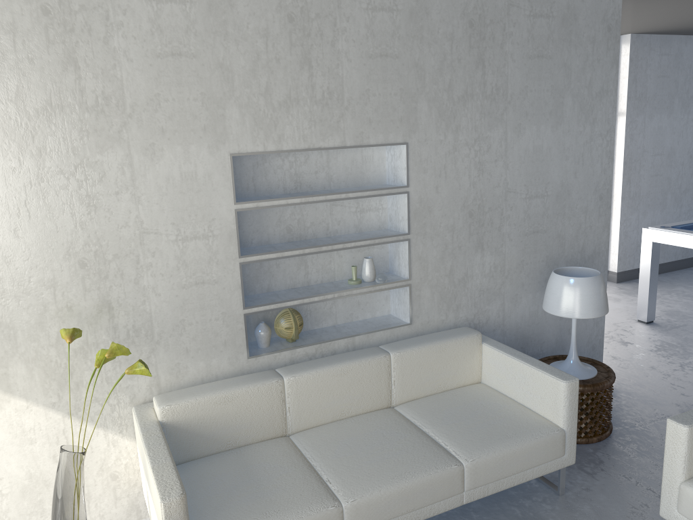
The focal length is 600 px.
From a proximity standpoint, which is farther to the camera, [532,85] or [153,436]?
[532,85]

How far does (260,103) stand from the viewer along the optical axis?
8.94ft

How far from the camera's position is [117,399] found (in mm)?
2685

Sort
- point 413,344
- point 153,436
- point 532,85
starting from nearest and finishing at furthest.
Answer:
1. point 153,436
2. point 413,344
3. point 532,85

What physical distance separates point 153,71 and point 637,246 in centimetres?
557

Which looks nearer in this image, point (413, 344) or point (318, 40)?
point (318, 40)

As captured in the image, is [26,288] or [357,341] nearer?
[26,288]

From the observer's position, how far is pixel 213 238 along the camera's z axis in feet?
9.00

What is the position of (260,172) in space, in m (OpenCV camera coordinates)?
(-0.43, -0.44, 3.00)

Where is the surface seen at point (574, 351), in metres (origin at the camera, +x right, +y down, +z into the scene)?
(1.29, 0.52, 3.40)

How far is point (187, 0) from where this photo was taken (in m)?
2.51

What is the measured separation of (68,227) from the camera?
247 cm

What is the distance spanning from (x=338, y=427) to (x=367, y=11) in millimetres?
1988

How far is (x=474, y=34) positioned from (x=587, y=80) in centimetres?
86

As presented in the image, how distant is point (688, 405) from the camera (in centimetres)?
368

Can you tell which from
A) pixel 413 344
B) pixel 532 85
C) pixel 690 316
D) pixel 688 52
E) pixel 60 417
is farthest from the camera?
pixel 688 52

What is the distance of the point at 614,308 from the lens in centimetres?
556

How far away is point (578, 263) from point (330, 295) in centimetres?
171

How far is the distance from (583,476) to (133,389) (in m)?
2.23

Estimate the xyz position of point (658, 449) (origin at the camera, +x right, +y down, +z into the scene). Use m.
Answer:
(1.67, 1.02, 3.22)

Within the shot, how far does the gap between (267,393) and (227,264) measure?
62 centimetres

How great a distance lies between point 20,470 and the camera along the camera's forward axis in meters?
2.56

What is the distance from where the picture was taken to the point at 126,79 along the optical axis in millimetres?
2466
